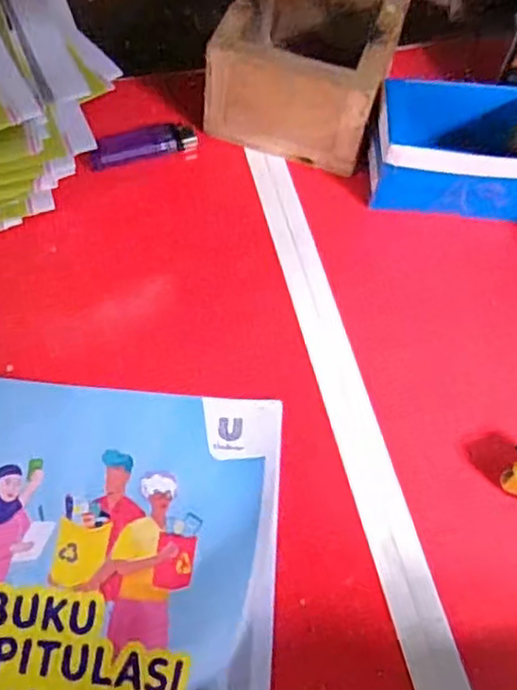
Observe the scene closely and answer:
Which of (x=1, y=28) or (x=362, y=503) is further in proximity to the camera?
(x=1, y=28)

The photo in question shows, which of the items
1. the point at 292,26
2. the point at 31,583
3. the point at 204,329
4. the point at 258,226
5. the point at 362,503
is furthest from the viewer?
the point at 292,26

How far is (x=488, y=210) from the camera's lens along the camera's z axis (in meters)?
0.486

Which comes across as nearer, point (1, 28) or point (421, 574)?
point (421, 574)

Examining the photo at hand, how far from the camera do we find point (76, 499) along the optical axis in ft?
1.221

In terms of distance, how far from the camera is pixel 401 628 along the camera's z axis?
0.357 metres

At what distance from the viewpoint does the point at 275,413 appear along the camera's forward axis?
15.97 inches

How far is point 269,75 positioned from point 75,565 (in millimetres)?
333

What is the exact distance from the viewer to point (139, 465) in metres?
0.386

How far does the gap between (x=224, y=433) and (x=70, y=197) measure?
0.204 meters

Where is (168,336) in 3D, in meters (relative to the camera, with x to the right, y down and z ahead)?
(-0.058, -0.005, 0.430)

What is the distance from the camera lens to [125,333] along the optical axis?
1.405 feet

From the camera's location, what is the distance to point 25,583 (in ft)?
1.145

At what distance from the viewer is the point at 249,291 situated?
454 mm

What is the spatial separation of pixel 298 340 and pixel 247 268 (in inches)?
2.54

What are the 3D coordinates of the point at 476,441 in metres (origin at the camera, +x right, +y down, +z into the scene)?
(0.128, 0.057, 0.404)

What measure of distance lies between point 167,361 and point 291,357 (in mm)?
79

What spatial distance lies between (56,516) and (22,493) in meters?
0.024

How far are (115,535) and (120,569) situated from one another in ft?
0.059

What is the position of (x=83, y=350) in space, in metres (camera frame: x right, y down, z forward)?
(-0.110, 0.004, 0.419)

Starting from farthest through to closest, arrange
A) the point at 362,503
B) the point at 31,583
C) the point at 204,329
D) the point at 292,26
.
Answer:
the point at 292,26 → the point at 204,329 → the point at 362,503 → the point at 31,583

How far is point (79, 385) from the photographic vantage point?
408 mm

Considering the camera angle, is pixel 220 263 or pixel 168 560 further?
pixel 220 263
